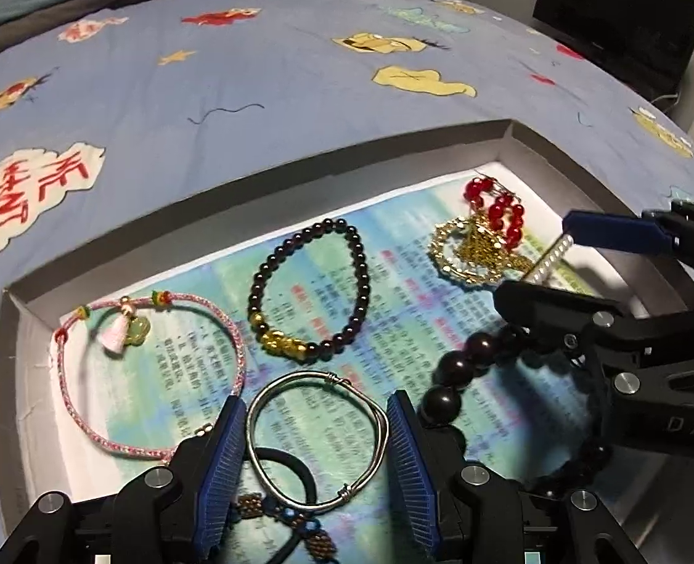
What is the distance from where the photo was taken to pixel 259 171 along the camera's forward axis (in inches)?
6.06

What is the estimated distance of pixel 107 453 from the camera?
105 millimetres

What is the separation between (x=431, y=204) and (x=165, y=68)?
321mm

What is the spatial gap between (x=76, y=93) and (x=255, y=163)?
27.3 cm

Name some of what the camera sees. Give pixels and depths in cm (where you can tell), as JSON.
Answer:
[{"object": "black hair tie", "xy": [275, 561]}, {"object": "silver bangle", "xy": [319, 441]}, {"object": "blue-brown beaded bracelet", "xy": [313, 545]}, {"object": "blue cartoon-print cover", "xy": [196, 108], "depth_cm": 25.7}]

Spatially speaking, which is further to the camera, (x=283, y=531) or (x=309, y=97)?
(x=309, y=97)

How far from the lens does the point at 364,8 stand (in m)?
0.552

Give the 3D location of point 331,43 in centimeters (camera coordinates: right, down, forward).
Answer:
(-1.2, -28.3, 38.5)

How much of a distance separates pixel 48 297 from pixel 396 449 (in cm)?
14.9

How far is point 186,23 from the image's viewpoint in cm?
45.4

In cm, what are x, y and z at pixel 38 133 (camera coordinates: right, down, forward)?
(-26.9, -14.1, 23.5)

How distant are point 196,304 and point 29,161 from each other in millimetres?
218

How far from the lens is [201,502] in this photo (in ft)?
0.223

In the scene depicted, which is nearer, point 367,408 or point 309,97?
point 367,408

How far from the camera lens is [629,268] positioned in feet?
0.574

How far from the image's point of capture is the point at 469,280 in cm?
16.7

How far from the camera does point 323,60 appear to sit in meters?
0.338

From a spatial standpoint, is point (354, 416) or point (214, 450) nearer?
point (214, 450)
